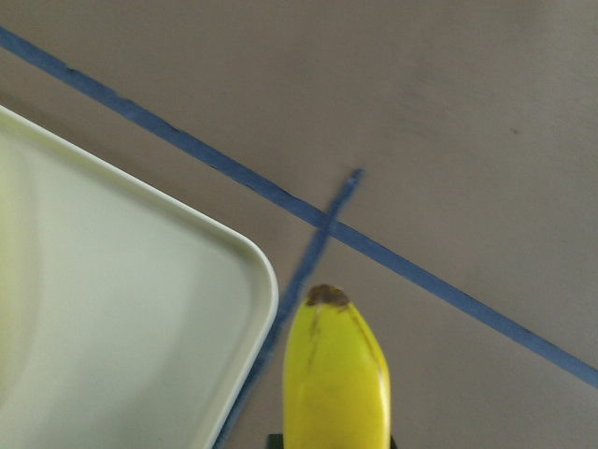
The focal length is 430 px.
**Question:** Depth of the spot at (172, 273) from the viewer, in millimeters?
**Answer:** Depth: 249mm.

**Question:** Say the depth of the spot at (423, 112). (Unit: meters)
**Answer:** I'd estimate 0.280m.

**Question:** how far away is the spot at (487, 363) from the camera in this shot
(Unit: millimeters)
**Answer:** The spot at (487, 363) sits about 279mm away.

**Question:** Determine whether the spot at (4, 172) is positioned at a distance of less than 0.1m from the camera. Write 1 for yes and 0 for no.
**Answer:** 0

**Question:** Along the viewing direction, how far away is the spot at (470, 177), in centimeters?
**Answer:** About 28.3cm from the camera.

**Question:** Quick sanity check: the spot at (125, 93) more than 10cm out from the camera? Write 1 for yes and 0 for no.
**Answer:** 1

